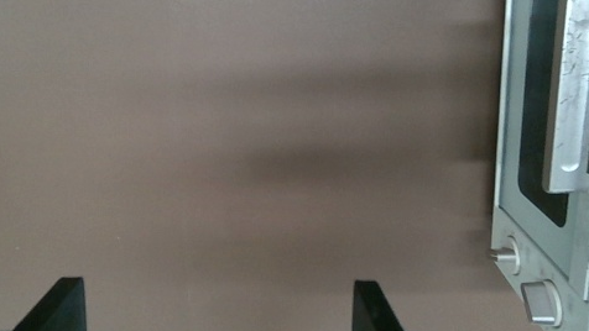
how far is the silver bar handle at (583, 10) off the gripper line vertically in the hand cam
Up by 10.2 cm.
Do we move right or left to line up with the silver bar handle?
Right.
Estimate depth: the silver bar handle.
Approximately 29.3 cm.
